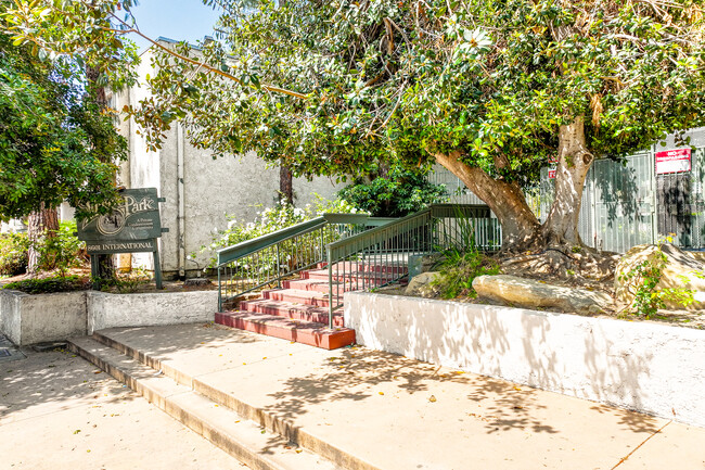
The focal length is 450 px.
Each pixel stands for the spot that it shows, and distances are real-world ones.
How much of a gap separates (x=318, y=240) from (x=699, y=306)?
6682 mm

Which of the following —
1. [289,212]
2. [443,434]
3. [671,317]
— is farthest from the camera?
[289,212]

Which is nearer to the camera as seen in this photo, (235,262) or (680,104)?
(680,104)

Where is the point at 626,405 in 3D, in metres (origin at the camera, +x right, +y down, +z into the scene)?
(2.25, 1.40, 3.72)

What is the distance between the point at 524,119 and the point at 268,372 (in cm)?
394

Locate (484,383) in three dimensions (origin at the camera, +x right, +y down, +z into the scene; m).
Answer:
(1.29, 1.46, 4.44)

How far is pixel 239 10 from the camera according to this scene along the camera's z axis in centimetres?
805

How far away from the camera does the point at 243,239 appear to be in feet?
32.4

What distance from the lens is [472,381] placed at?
4512mm

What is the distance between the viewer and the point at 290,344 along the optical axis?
6215 mm

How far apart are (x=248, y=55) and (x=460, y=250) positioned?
4556 millimetres

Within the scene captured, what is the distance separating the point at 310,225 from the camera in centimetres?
879

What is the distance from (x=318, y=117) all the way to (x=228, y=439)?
3.79 meters

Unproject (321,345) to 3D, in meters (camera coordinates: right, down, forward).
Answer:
(-0.40, 1.44, 5.90)

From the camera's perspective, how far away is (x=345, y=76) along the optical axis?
224 inches

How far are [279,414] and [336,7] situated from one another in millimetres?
5373

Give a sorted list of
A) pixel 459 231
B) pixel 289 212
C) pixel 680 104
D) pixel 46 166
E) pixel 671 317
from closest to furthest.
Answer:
pixel 671 317 → pixel 680 104 → pixel 46 166 → pixel 459 231 → pixel 289 212

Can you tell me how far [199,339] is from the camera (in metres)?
6.73

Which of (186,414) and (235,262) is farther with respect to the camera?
(235,262)

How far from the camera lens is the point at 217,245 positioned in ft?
33.0

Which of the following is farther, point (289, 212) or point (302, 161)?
point (289, 212)

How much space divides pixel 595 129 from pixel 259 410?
19.1 ft

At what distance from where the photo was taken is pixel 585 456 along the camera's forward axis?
2959 millimetres
